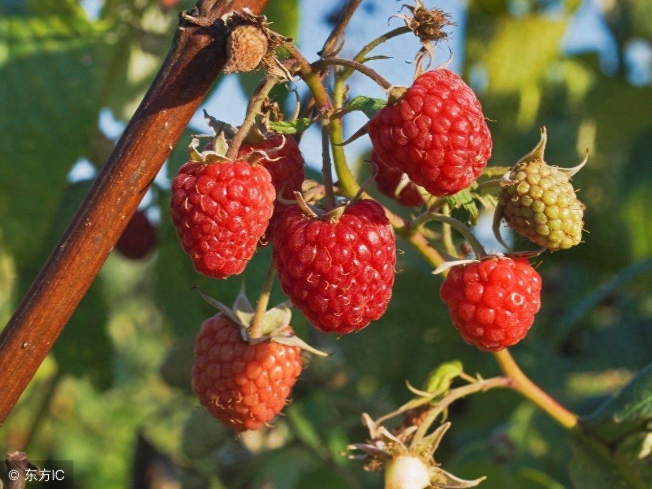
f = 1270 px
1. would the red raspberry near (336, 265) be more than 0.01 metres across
Yes
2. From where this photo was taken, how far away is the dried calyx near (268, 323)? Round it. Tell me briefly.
Somewhere near 0.22 metres.
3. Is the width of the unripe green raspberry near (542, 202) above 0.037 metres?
No
